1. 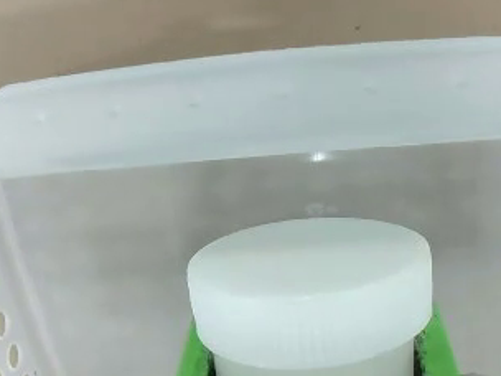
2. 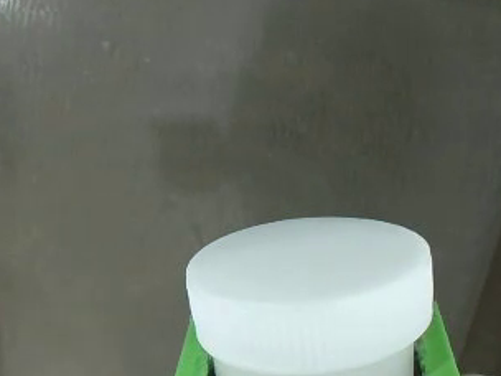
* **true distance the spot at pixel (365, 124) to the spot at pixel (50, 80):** 5.4 inches.
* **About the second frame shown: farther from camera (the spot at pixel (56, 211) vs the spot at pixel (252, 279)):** The spot at pixel (56, 211).
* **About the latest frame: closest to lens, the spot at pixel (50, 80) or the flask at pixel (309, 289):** The flask at pixel (309, 289).
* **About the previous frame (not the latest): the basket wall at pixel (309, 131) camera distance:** 2.6 inches.
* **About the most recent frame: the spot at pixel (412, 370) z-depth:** 4.8 inches.
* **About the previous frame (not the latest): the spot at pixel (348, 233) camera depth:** 5.2 inches.
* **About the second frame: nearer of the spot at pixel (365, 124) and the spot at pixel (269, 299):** The spot at pixel (269, 299).
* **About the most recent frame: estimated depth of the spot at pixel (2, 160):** 10.6 inches.
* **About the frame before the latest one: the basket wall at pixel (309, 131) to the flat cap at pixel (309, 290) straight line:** 2.2 inches.
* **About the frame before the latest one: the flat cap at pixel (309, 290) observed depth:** 4.5 inches.
